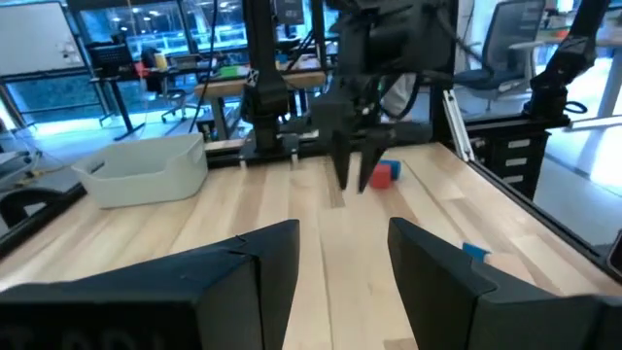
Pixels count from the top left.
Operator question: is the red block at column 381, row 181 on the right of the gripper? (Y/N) Y
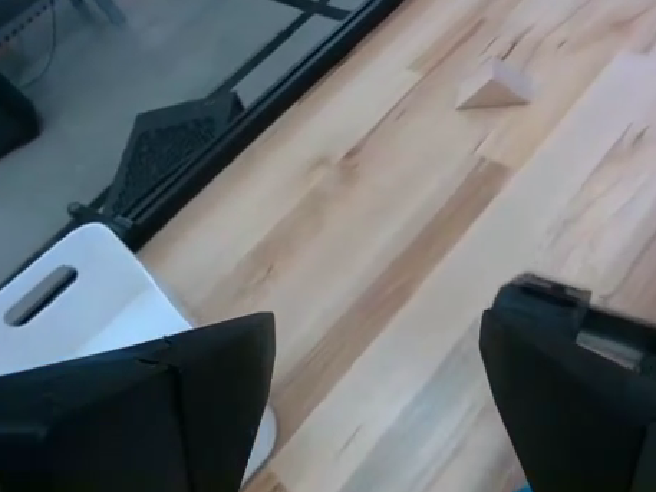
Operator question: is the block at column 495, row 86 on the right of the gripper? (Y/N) Y
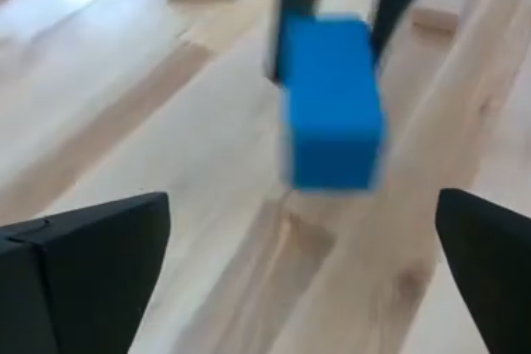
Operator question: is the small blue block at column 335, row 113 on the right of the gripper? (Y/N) Y
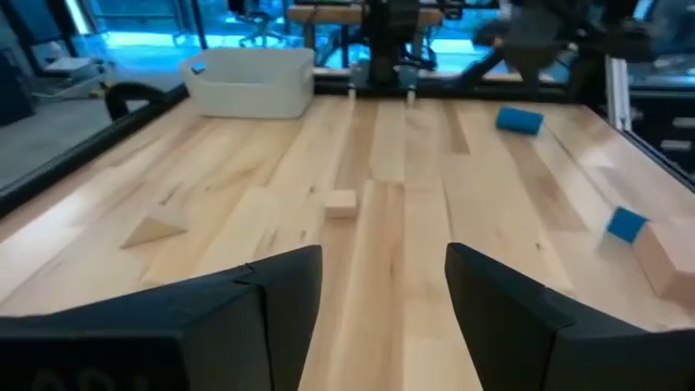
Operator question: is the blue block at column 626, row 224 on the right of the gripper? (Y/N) Y
